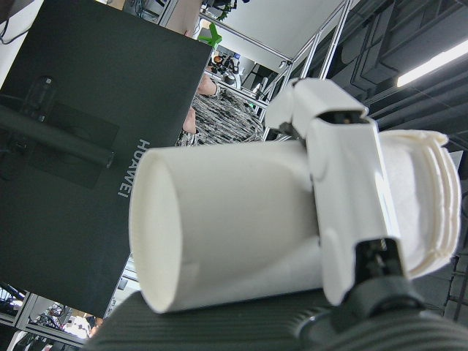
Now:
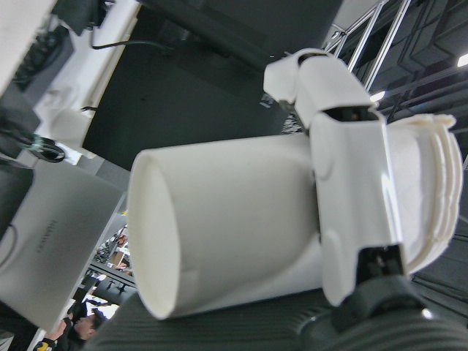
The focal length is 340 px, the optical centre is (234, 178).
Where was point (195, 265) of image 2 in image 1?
moved
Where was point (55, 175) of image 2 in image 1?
out of view
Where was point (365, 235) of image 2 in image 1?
moved
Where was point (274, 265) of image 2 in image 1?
moved
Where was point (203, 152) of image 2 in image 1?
moved
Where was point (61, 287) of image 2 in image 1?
out of view
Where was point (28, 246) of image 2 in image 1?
out of view
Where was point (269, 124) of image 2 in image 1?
hidden
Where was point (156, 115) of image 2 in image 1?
[11, 217]
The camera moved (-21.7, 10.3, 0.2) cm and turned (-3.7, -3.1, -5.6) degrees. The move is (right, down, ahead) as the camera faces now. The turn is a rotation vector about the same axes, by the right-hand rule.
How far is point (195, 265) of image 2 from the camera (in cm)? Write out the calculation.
Same point in image 1: it moved, so can't triangulate
Estimated depth ≈ 9.5 cm
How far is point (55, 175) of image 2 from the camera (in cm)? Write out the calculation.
Same point in image 1: out of view, so can't triangulate
Estimated depth ≈ 69.1 cm
